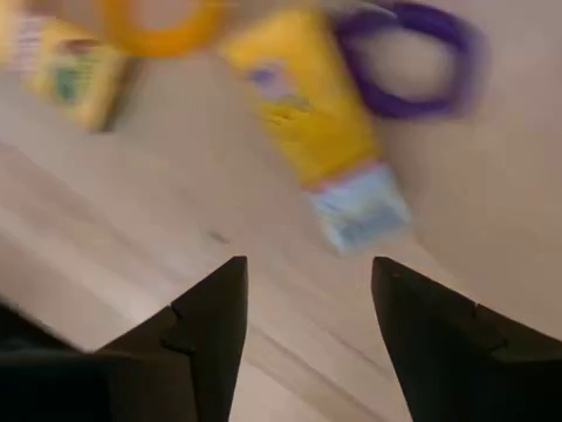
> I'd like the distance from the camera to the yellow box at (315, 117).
0.143 meters.
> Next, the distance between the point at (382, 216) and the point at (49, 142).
0.153 meters.
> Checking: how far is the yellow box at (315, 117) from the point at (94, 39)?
0.086 meters.
